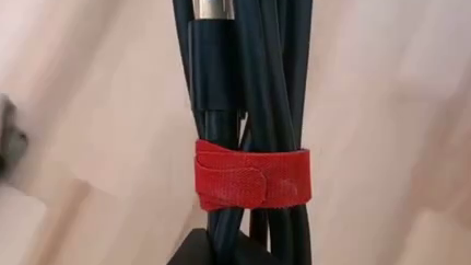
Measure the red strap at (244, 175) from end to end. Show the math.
True size: about 3.0 cm
Edge pixels: (195, 175), (310, 175)
Size in the image = 310 - 195 = 115 px
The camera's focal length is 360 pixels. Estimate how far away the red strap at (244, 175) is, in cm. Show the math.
Distance = focal length * true size / size in the image = 360 * 3.0 / 115 = 9.4 cm
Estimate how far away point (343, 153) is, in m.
0.247
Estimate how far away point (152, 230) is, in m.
0.250
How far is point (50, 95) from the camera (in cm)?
26.6
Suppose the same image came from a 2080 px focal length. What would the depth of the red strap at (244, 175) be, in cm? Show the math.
Distance = focal length * true size / size in the image = 2080 * 3.0 / 115 = 54.3 cm
